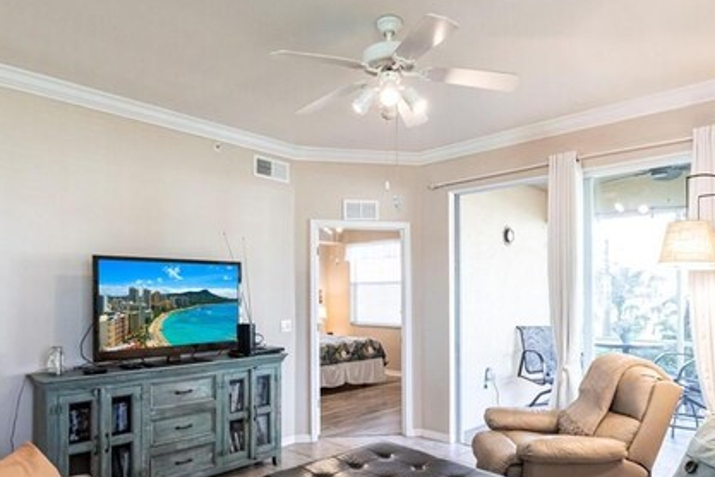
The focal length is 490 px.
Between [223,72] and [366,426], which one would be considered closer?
[223,72]

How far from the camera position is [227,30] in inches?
107

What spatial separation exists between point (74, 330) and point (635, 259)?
176 inches

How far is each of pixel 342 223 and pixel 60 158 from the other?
2.41 metres

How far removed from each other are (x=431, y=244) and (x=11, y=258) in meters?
3.49

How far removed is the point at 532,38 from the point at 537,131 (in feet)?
5.00

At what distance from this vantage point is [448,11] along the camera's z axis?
2545 mm

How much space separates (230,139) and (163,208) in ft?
2.91

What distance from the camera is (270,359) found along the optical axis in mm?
3950

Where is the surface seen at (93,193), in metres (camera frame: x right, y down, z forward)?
(-1.89, -0.31, 3.51)

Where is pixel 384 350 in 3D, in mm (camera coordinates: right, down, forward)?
(447, 1873, 7916)

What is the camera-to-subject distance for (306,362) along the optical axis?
4.67 m

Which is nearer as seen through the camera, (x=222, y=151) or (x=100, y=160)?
(x=100, y=160)

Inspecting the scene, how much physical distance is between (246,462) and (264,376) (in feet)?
2.24

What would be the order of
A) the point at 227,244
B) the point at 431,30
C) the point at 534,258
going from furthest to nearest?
the point at 534,258 > the point at 227,244 > the point at 431,30

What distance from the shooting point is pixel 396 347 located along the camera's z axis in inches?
324

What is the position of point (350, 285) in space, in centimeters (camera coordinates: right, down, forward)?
(-13, 89, 887)

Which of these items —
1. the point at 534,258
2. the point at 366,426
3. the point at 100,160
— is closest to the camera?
the point at 100,160

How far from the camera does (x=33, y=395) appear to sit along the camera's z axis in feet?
9.97

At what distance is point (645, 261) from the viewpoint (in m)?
4.19

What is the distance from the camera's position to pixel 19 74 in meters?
3.21

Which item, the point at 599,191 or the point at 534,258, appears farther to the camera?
the point at 534,258

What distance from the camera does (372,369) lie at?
724cm
